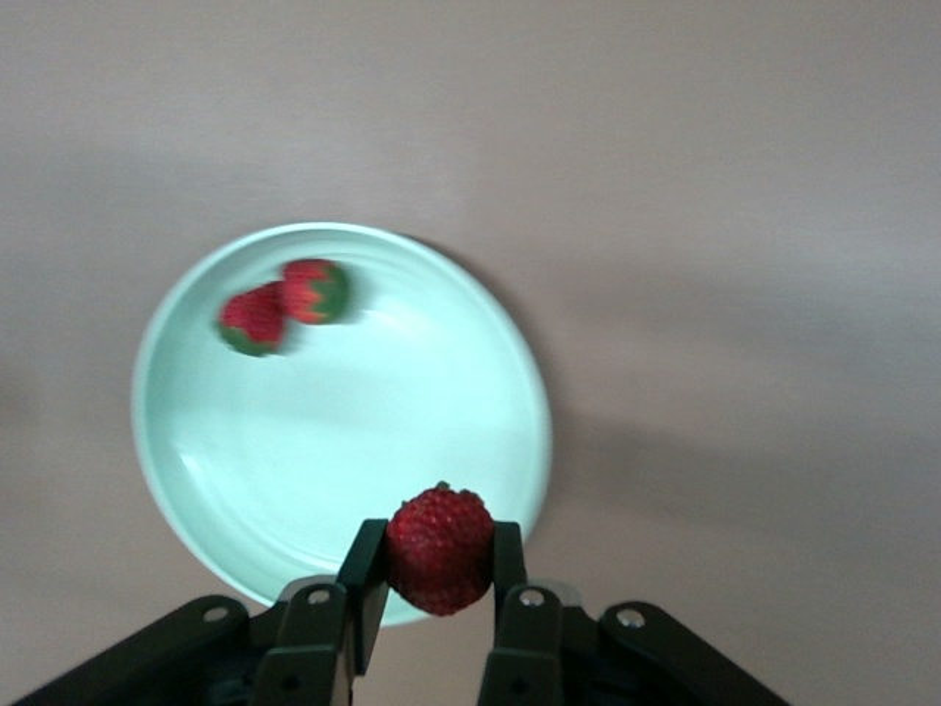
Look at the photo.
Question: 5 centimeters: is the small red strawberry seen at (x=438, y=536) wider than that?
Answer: No

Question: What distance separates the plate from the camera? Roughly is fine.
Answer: About 29 centimeters from the camera.

